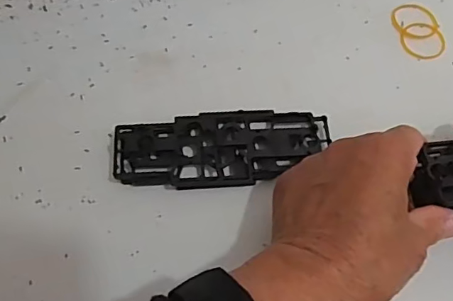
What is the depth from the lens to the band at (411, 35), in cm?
36.3
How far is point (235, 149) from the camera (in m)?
0.303
